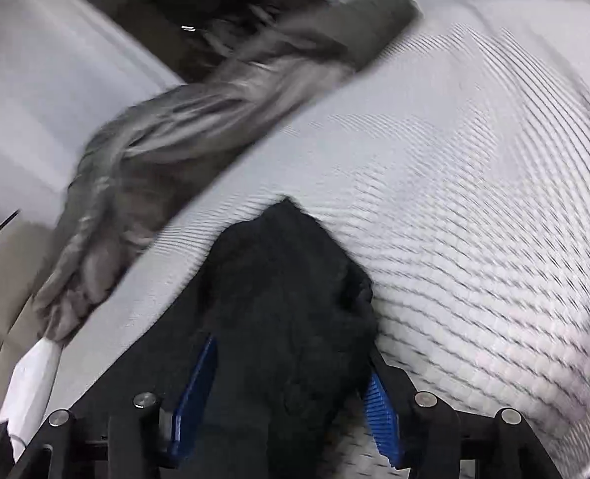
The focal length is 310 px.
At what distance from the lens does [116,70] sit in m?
1.438

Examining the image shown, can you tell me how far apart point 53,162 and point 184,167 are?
1587 millimetres

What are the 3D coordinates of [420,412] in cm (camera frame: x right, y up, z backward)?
(3.3, -4.4, -6.6)

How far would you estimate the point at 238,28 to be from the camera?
9.508 ft

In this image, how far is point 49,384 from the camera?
81.4 cm

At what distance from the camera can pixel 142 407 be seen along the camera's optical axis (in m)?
0.065

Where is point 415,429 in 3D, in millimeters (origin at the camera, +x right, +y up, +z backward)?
(32, -48, -64)

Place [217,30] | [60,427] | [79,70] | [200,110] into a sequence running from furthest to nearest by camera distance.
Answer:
[217,30] → [79,70] → [200,110] → [60,427]

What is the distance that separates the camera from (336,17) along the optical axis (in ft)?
1.851

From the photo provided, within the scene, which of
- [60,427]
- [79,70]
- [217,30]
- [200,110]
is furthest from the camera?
[217,30]

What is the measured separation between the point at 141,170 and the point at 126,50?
49.32 inches

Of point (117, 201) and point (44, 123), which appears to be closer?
point (117, 201)

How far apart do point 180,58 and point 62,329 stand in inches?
120.63

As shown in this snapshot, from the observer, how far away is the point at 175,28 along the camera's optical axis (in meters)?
2.724

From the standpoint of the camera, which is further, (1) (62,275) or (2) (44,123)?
(2) (44,123)

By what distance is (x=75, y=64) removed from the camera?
4.372 ft

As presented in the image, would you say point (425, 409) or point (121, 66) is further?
point (121, 66)

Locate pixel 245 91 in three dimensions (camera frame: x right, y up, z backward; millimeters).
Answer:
(-121, 376, -709)

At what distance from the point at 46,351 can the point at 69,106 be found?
1539 millimetres

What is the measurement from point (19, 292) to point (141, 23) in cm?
300.1

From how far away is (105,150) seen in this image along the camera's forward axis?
762mm

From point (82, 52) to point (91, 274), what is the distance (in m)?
1.510

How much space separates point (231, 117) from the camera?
727 mm
